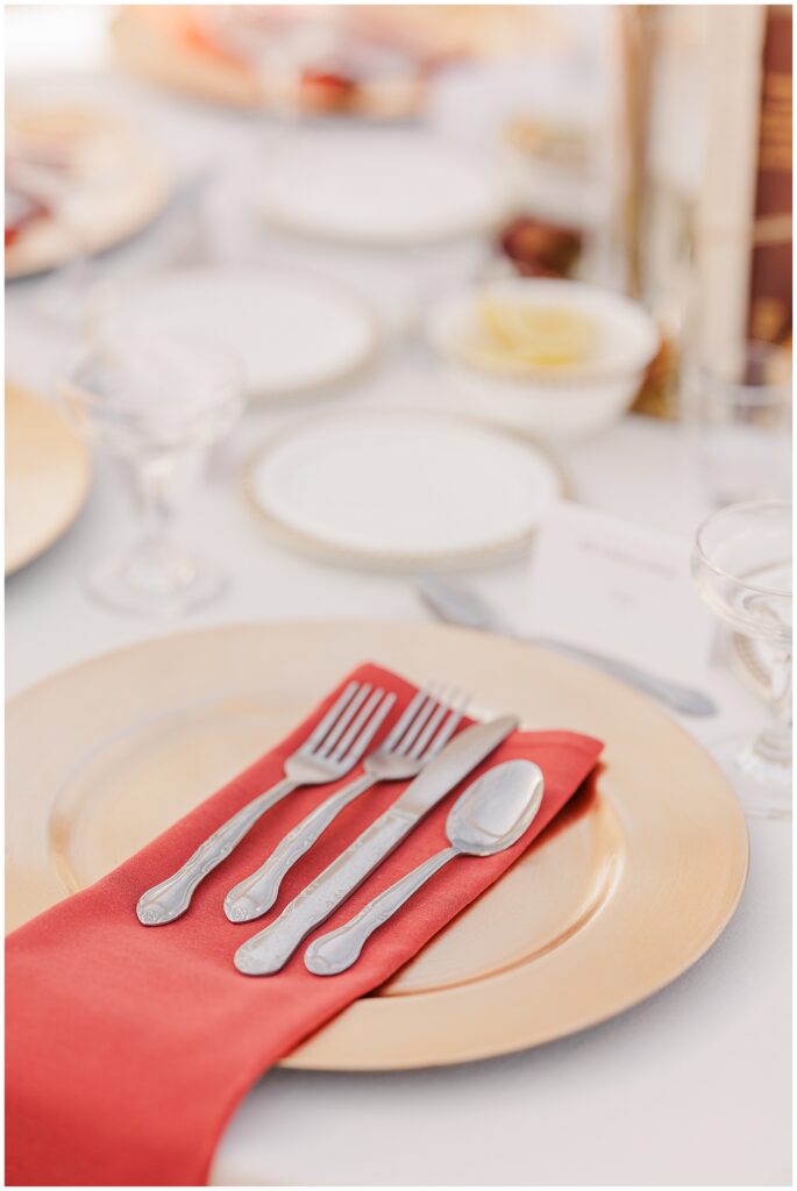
The range from the camera to the silver fork seen at (300,772) is 958 millimetres.
The distance from the camera to the gold rimmed plate seen at (401,490) is 1211 millimetres.
The spot at pixel (90,187) is at a depth of 1515 millimetres.
The clear drinking glass seen at (759,614) lies at roughly 944 millimetres from the camera.
In the depth comparison of the spot at pixel (260,972) and the spot at pixel (213,703), the closer one is the spot at pixel (260,972).
The camera's distance to the spot at pixel (492,945) comes out to 877 millimetres.
